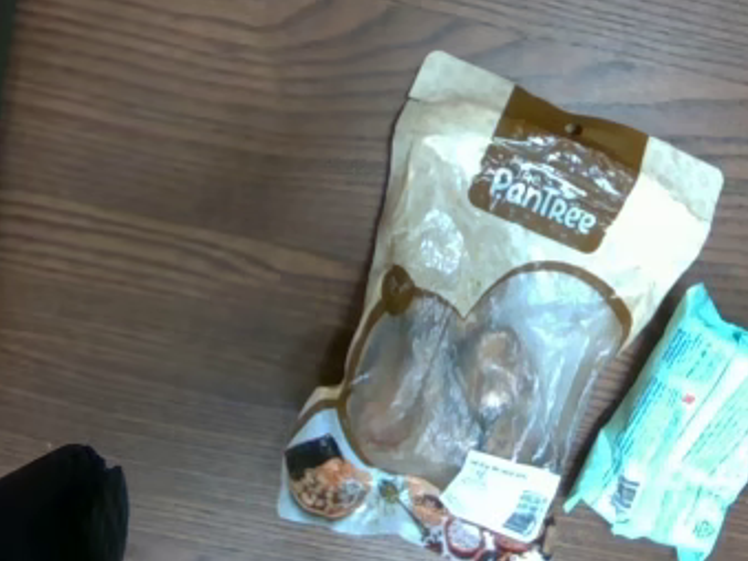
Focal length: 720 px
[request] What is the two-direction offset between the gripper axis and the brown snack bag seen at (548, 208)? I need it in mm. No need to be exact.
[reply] 41 to the right / 64 down
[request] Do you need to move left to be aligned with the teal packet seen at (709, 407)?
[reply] No.
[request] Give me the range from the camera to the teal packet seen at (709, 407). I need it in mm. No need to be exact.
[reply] 339
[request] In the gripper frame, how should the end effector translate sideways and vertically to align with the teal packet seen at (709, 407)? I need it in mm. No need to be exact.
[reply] 118 to the right / 149 down
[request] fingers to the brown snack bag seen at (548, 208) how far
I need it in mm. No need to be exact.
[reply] 250
